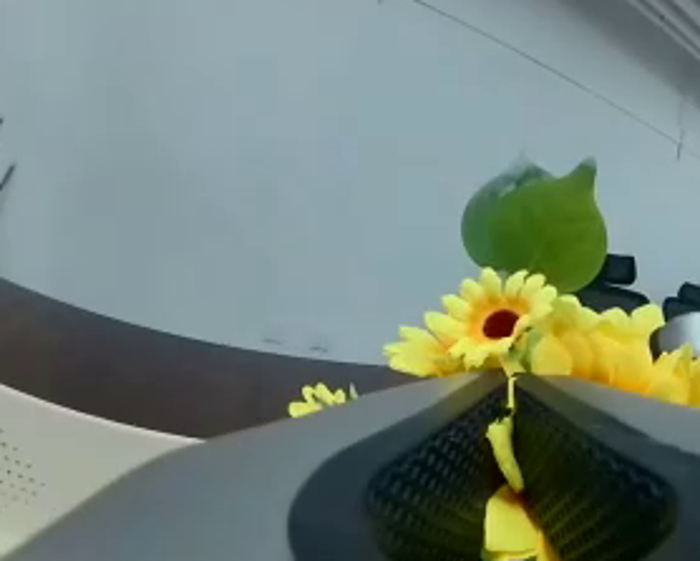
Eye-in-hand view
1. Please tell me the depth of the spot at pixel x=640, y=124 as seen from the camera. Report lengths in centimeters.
approximately 182 centimeters
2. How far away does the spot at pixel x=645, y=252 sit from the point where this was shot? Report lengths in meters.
approximately 2.03 meters
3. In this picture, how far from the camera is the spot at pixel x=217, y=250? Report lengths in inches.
approximately 69 inches
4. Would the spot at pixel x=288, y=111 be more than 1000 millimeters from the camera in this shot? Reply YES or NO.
YES
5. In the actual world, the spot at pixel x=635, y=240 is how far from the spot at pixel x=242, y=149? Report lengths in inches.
approximately 92 inches
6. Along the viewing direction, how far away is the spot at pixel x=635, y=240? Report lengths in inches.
approximately 78 inches
